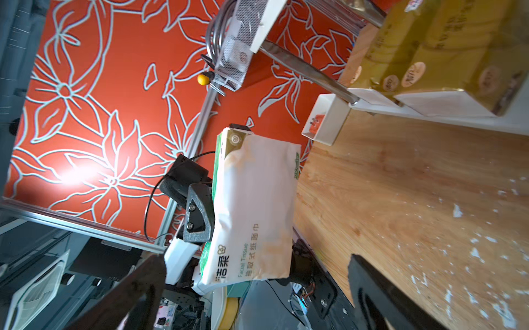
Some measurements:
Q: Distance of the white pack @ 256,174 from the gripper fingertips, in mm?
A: 100
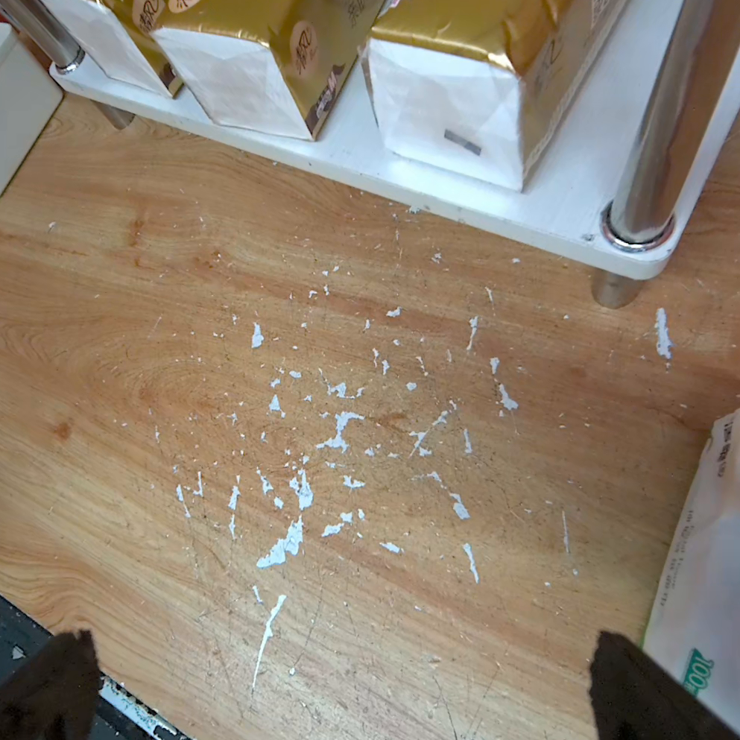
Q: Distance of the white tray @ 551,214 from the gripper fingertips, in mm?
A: 226
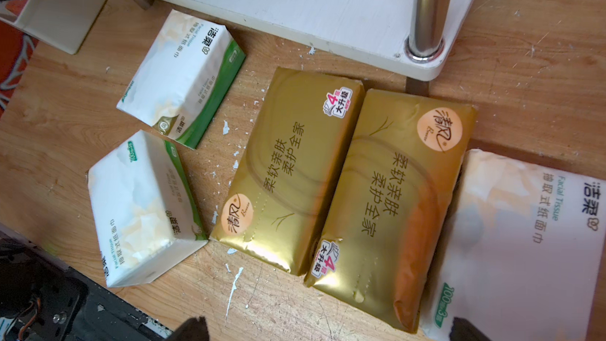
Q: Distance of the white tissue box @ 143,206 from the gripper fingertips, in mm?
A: 251
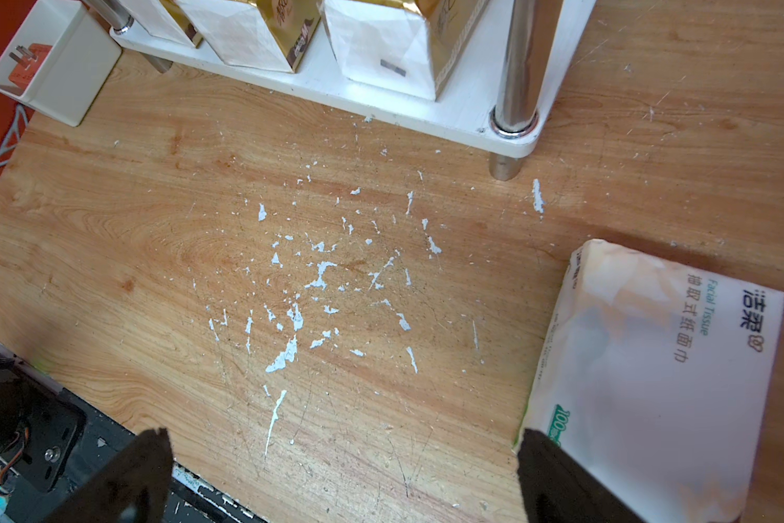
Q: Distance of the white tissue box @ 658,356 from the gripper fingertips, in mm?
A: 188
